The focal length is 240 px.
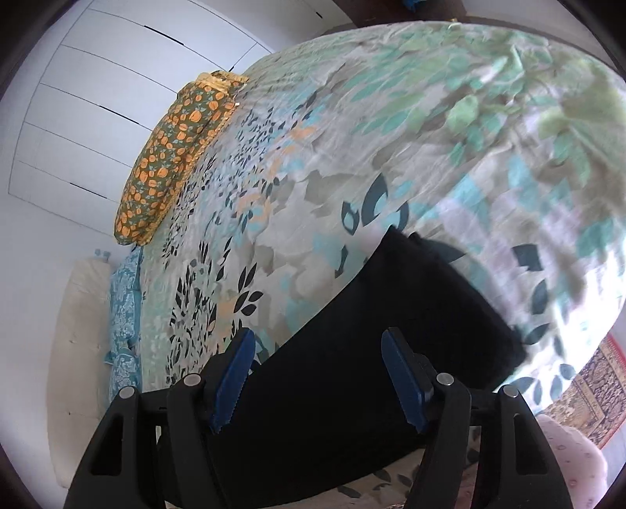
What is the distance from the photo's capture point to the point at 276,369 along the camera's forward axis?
0.795 ft

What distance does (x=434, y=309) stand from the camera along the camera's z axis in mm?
149

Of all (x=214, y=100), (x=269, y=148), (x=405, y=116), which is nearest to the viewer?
(x=405, y=116)

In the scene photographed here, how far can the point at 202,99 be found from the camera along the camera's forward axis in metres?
0.694

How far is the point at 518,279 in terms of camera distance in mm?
123

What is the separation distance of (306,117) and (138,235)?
1.107 m

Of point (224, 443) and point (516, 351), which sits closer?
point (516, 351)

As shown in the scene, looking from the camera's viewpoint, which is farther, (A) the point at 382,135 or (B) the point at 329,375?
(A) the point at 382,135

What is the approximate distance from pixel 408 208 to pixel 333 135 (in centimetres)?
19.2

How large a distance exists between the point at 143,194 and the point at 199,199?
0.486 meters

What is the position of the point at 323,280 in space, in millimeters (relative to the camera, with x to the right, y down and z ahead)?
(7, 11, 249)

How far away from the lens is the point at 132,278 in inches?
43.85

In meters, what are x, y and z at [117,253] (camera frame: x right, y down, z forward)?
(-2.086, -0.166, 1.891)

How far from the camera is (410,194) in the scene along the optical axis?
20.7 cm

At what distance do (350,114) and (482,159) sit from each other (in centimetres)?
21.9

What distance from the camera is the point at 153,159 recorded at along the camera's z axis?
2.599 feet

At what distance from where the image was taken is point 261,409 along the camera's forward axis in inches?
9.65

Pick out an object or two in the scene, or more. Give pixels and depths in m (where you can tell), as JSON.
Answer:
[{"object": "pants", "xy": [411, 333], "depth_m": 0.157}, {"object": "patterned rug", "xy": [587, 392]}, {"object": "orange-flowered pillow", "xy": [176, 157], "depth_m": 0.830}, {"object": "bedspread", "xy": [391, 137], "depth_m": 0.239}]
